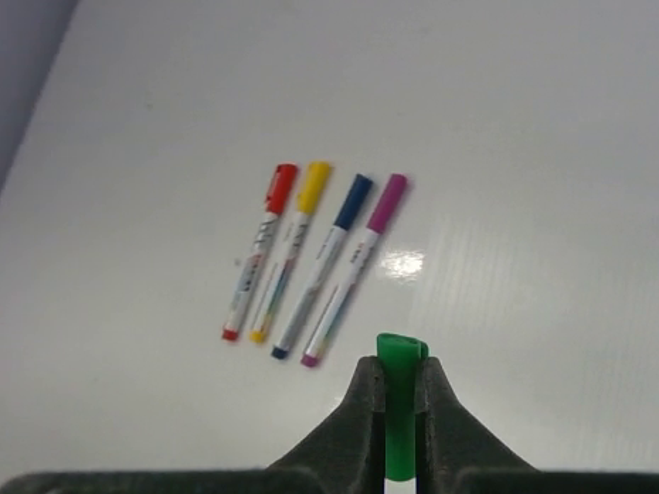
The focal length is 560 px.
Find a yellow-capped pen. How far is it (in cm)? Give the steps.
Location: (319, 169)
Edges: (253, 341), (322, 162)
Size in the image = sqrt((322 - 253)**2 + (341 - 162)**2) = 192 px
True size ~ 13.9 cm
Depth = focal length * true size / size in the image = 560 * 13.9 / 192 = 40.5 cm
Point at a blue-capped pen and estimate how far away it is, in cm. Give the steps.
Location: (326, 259)
Edges: (278, 357), (366, 177)
Size in the image = sqrt((366 - 278)**2 + (357 - 177)**2) = 200 px
True size ~ 13.7 cm
Depth = focal length * true size / size in the image = 560 * 13.7 / 200 = 38.4 cm
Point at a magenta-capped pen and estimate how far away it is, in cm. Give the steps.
Location: (322, 334)
Edges: (307, 366), (401, 175)
Size in the image = sqrt((401 - 307)**2 + (366 - 175)**2) = 213 px
True size ~ 14.1 cm
Depth = focal length * true size / size in the image = 560 * 14.1 / 213 = 37.1 cm
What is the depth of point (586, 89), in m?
0.333
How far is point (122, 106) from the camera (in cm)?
58.2
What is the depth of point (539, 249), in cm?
32.0
